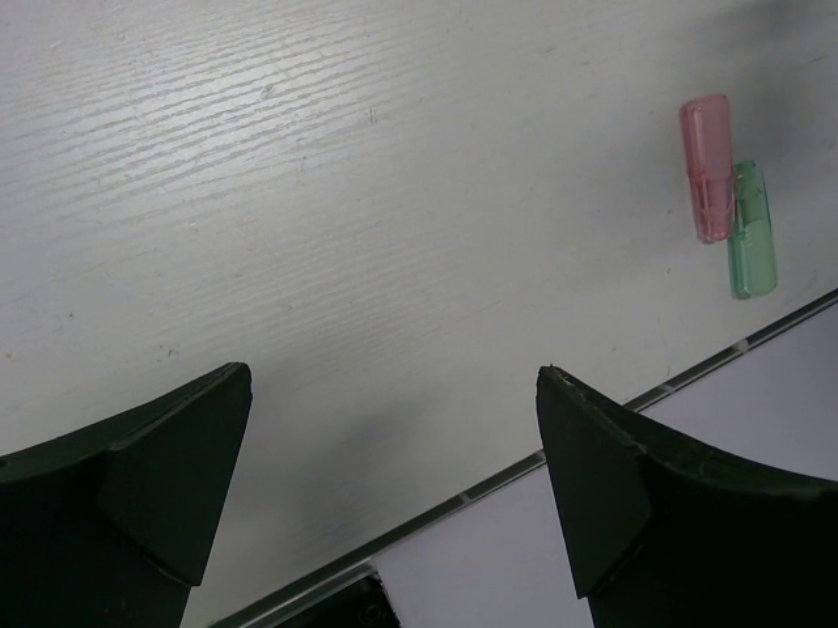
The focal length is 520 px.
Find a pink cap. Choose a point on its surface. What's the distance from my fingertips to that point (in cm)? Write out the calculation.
Where the fingertips would meet: pixel (390, 376), depth ≈ 14.9 cm
Pink cap: pixel (705, 117), depth ≈ 29.5 cm
Forward = object depth − fingertip depth = 29.5 − 14.9 = 14.6 cm
Right of the fingertips ≈ 17.7 cm
Down from the fingertips ≈ -13.4 cm
Total distance = √(forward² + right² + down²) = √(14.6² + 17.7² + (-13.4)²) = 26.6 cm
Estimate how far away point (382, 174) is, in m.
0.25
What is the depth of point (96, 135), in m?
0.21
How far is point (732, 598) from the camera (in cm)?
6.2
